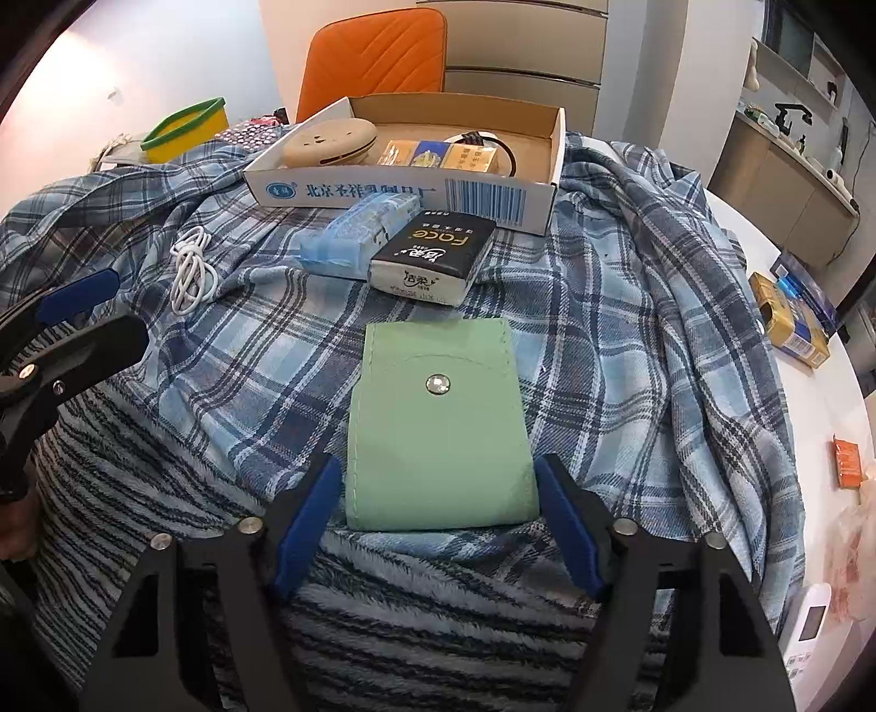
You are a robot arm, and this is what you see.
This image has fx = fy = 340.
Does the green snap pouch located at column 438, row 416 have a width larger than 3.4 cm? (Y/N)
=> Y.
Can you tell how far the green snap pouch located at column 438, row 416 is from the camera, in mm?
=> It's about 130 mm away.
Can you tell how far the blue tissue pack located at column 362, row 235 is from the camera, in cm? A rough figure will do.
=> The camera is 15 cm from the blue tissue pack located at column 362, row 235.
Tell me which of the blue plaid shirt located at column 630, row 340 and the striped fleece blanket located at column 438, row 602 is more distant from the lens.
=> The blue plaid shirt is further.
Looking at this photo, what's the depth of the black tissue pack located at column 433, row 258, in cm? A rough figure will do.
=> Around 15 cm.
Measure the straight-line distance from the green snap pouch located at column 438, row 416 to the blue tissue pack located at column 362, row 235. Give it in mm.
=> They're about 94 mm apart.
